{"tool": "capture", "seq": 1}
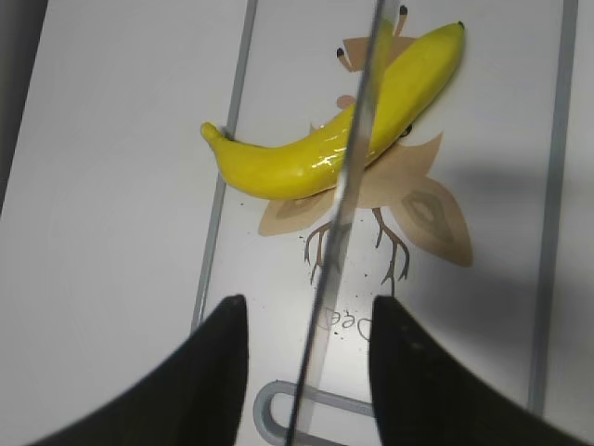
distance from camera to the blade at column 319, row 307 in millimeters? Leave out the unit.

290

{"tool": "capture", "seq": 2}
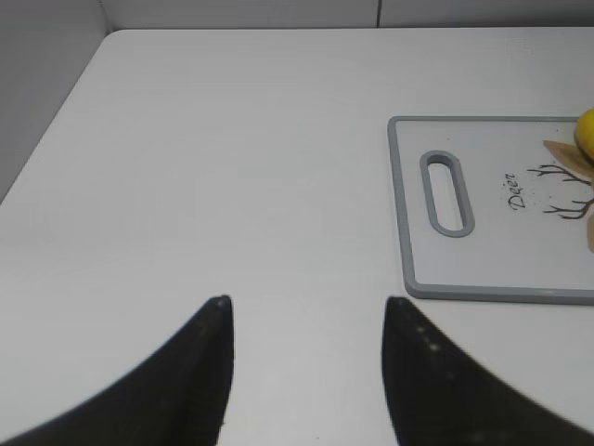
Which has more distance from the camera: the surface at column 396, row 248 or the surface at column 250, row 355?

surface at column 396, row 248

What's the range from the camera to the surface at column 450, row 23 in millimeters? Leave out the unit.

642

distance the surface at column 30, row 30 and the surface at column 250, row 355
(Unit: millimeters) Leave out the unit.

420

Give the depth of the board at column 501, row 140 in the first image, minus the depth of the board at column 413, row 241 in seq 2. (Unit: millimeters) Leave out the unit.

-123

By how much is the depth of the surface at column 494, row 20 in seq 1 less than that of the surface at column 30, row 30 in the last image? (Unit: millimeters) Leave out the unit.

207

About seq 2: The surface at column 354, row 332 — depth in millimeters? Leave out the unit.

352

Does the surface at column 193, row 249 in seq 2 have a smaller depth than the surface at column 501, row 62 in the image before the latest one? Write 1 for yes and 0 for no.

0

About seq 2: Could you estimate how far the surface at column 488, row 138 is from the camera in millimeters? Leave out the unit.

480

